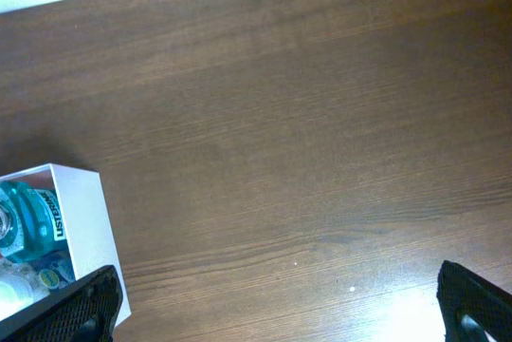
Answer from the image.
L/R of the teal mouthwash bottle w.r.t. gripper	left
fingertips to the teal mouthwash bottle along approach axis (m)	0.159
